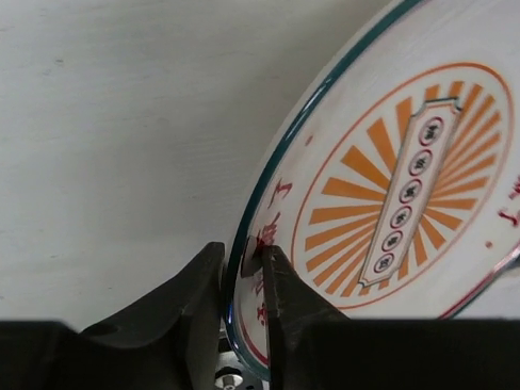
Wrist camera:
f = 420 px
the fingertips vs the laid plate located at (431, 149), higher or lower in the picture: lower
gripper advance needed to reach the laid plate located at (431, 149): 5 centimetres
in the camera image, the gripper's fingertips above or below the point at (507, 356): above
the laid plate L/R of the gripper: right
